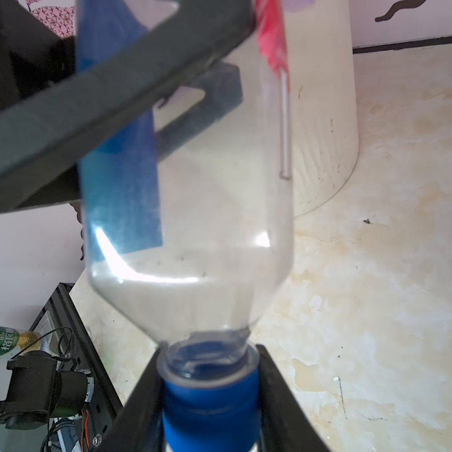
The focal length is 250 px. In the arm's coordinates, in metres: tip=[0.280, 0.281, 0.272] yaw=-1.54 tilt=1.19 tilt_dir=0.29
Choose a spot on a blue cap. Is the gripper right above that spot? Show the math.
Blue cap: at (211, 419)
Going straight down, the gripper lands at: (207, 358)
Gap right in the picture ≈ 0.012 m
Gap up in the picture ≈ -0.017 m
Picture right, in the arm's axes = (cos(yaw), sin(yaw)) = (cos(-1.54), sin(-1.54)) = (0.031, -1.000)
Picture up, in the arm's axes = (-sin(yaw), cos(yaw)) = (1.000, 0.031)
Move = gap right × picture right + gap up × picture up = 0.012 × (0.031, -1.000) + (-0.017) × (1.000, 0.031) = (-0.017, -0.013) m
Goal = tip + move = (0.280, 0.281) + (-0.017, -0.013) = (0.263, 0.268) m
Length of the move = √((-0.017)² + (-0.013)²) = 0.021 m
Lined up (within 0.02 m)? 0.021 ≥ 0.02, so no
